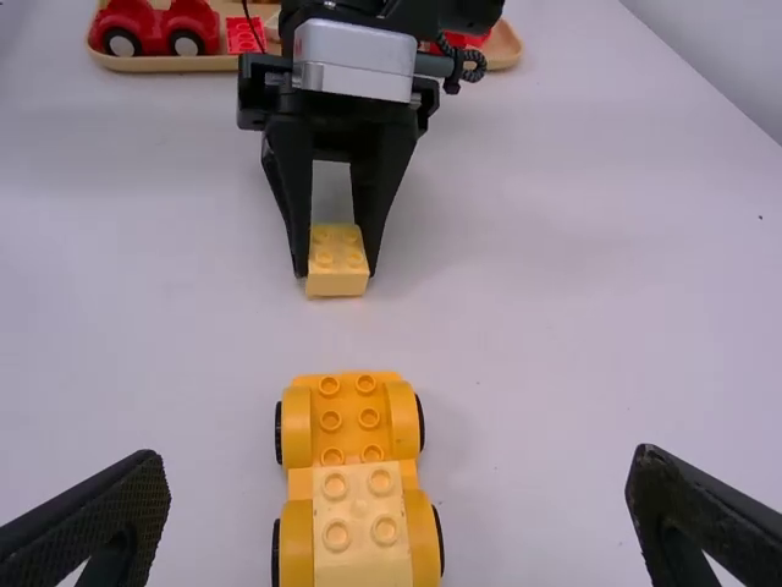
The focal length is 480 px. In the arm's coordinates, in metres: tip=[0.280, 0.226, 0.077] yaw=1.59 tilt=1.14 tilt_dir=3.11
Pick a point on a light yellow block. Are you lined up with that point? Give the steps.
Light yellow block: at (362, 520)
Spot straight below the gripper: (369, 558)
Offset right in the image ≈ -0.003 m
Offset up in the image ≈ 0.011 m
Image right, in the arm's axes = (cos(yaw), sin(yaw)) = (cos(1.59), sin(1.59)) = (-0.019, 1.000)
Image up, in the arm's axes = (-sin(yaw), cos(yaw)) = (-1.000, -0.019)
Move = offset right × image right + offset up × image up = -0.003 × (-0.019, 1.000) + 0.011 × (-1.000, -0.019) = (-0.011, -0.003) m
New position = tip + move = (0.280, 0.226) + (-0.011, -0.003) = (0.269, 0.223) m
Distance to move = √((-0.011)² + (-0.003)²) = 0.011 m
Lined up (within 0.02 m)? 0.011 < 0.02, so yes
